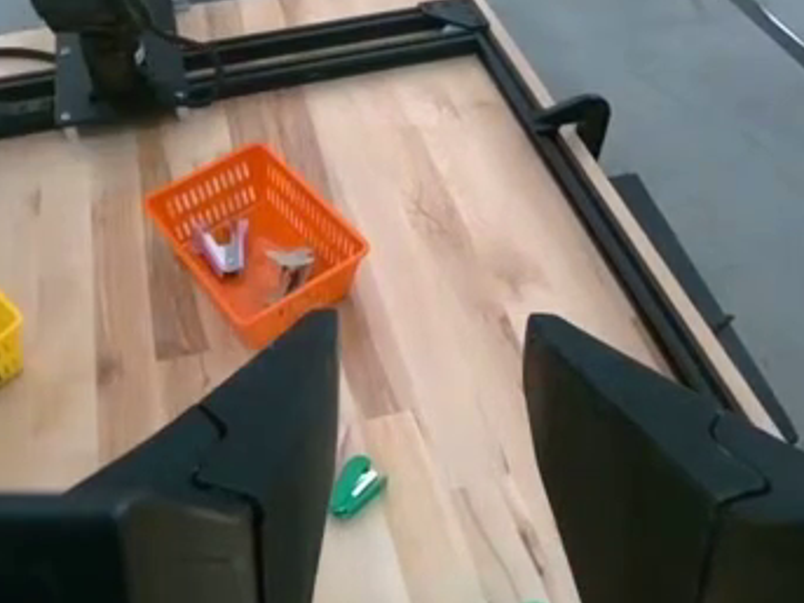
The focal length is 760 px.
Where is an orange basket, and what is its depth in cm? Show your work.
Location: (244, 186)
Endpoints: (199, 284), (314, 192)
Size in the image = √((314 − 199)² + (284 − 192)²) = 147 px
Real size ≈ 11.7 cm
Depth = focal length × real size ÷ size in the image = 760 × 11.7 ÷ 147 = 60.5 cm
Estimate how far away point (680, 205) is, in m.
1.813
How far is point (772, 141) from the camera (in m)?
1.959
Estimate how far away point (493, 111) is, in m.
0.743
